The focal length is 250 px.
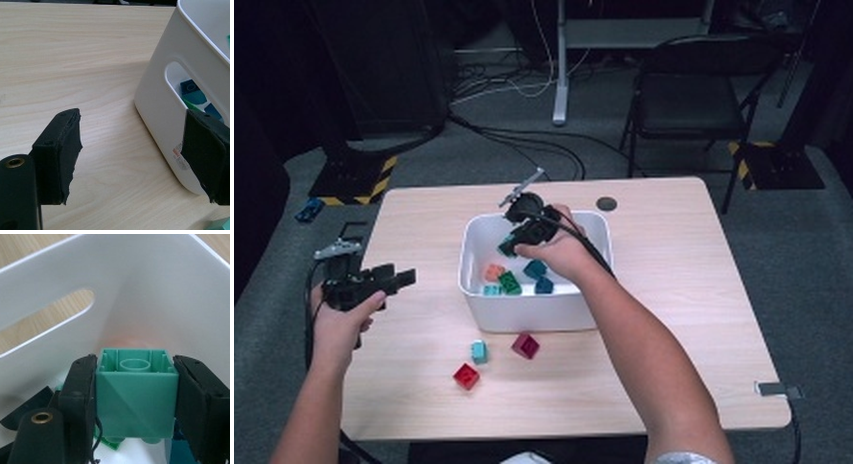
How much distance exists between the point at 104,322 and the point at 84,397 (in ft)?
0.475

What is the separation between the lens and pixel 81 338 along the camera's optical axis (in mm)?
207

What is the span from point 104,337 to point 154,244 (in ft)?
0.325

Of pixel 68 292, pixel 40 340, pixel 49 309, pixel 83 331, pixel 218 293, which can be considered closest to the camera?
pixel 218 293

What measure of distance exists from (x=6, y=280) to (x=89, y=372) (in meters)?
0.078

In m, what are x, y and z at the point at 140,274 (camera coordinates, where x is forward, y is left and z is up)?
(0.168, -0.017, 0.049)

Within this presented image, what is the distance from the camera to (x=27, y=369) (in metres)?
0.198

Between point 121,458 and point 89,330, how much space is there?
0.375 ft

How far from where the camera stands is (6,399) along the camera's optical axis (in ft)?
0.685

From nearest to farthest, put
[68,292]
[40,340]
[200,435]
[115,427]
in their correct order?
1. [200,435]
2. [115,427]
3. [68,292]
4. [40,340]

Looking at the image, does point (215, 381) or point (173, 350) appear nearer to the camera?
point (215, 381)

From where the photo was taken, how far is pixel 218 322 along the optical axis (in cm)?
14.4

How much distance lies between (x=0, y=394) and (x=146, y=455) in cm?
13.3

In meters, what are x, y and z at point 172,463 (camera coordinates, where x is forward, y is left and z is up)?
(0.199, -0.046, -0.091)

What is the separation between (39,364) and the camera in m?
0.202

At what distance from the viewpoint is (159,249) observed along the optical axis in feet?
0.482

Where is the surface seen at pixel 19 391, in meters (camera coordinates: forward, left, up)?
(0.214, 0.081, -0.036)

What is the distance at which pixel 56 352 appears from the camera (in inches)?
7.98

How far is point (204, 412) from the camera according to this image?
0.224 ft

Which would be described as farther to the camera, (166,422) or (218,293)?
(218,293)

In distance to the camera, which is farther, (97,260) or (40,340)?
(40,340)

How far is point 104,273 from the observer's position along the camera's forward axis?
0.159 metres

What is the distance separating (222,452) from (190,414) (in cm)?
1.3
